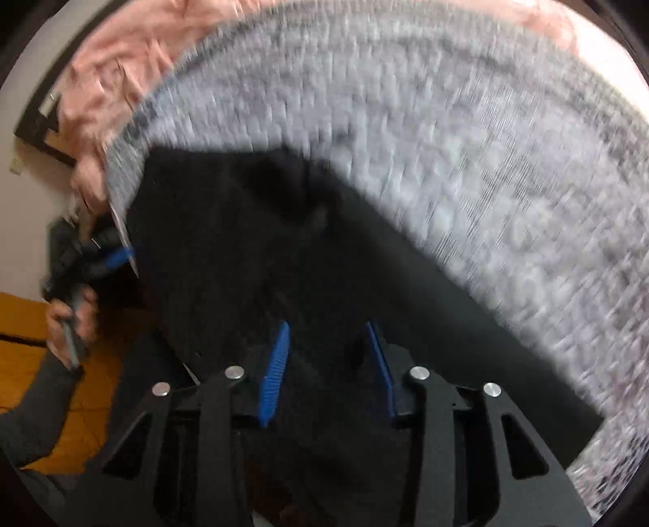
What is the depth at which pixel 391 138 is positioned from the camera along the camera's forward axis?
0.700 feet

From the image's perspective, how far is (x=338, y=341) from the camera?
0.519 feet

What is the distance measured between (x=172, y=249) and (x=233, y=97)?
0.276 meters

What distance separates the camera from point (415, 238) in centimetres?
18.8

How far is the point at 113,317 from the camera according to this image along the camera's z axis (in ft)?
3.459

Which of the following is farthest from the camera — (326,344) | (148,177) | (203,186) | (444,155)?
(148,177)

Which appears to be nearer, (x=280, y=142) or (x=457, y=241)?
(x=457, y=241)

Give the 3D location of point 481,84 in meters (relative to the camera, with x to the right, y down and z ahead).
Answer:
(0.183, -0.210, 0.189)

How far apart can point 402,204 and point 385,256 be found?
6.1cm

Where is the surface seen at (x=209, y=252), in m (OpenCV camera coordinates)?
(-0.108, -0.012, 0.219)

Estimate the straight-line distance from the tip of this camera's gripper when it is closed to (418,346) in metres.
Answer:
0.061

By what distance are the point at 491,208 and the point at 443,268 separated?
0.070m

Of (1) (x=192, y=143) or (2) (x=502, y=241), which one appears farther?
(1) (x=192, y=143)

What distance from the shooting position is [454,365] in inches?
5.19

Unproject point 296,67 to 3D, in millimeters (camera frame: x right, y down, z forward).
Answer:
(-43, -305, 295)

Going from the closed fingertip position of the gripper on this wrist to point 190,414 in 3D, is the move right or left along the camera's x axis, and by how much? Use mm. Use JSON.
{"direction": "left", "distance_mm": 43}

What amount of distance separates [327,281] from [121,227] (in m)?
0.507

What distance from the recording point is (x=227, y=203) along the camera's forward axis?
0.221m

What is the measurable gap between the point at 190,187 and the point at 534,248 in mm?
352

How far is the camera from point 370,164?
215 millimetres

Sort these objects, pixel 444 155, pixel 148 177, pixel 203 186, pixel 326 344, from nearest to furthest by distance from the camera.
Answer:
pixel 326 344
pixel 444 155
pixel 203 186
pixel 148 177

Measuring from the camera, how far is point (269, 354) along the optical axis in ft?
0.298

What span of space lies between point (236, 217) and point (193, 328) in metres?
0.115

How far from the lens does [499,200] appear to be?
168 mm

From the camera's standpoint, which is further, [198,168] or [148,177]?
[148,177]

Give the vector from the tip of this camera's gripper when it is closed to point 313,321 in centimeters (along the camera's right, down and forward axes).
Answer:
(-0.9, 0.2, 3.8)

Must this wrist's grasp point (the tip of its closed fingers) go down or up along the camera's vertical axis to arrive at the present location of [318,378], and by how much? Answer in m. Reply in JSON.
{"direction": "down", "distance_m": 0.039}
